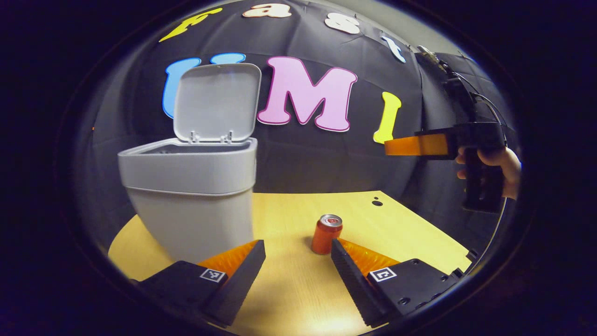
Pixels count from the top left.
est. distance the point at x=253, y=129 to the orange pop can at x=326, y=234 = 31.6 centimeters
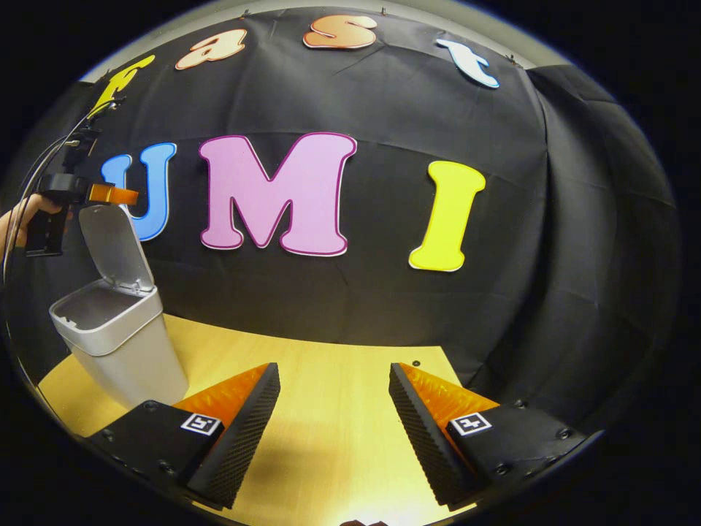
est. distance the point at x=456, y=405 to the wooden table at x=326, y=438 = 42.1 centimeters
